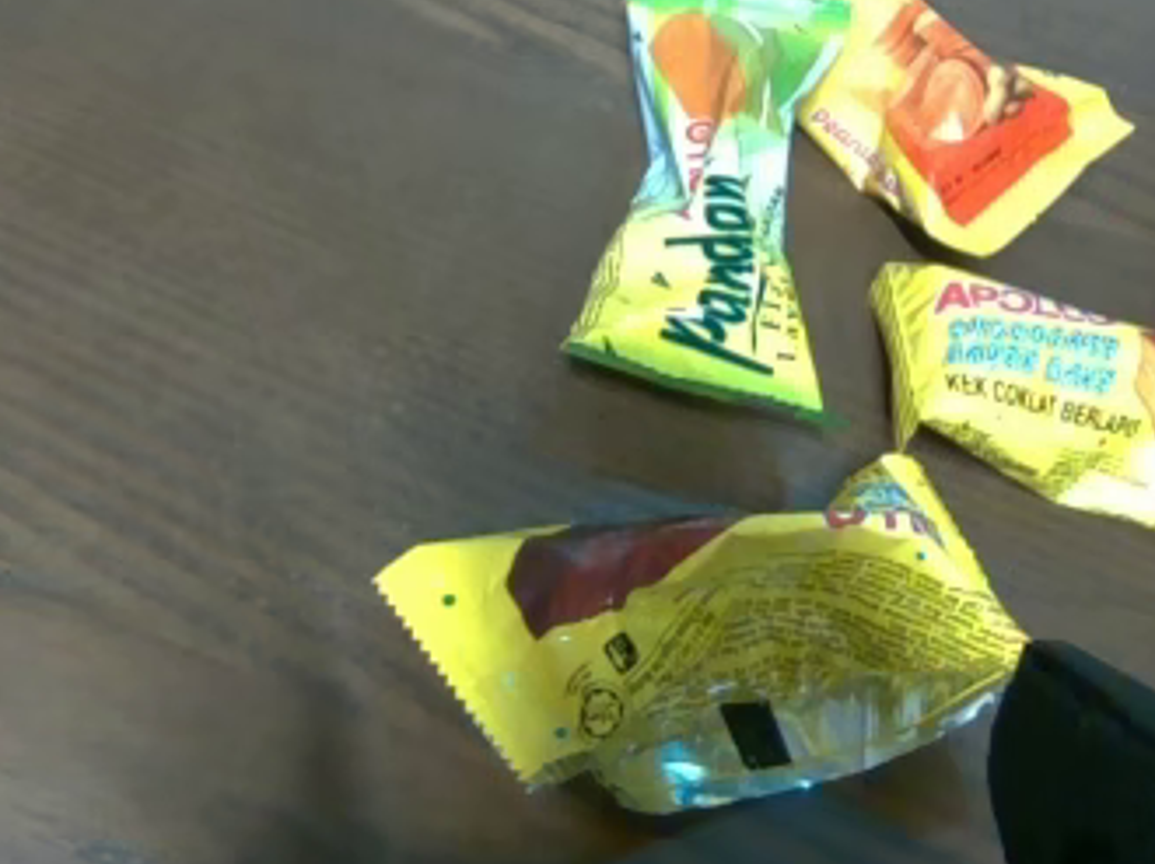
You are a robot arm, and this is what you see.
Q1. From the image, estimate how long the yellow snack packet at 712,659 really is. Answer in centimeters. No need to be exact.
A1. My estimate is 9 cm.

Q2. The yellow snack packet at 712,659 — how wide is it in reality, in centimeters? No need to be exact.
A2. It measures about 5 cm.

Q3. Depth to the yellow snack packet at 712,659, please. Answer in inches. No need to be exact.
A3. That's 7 in.

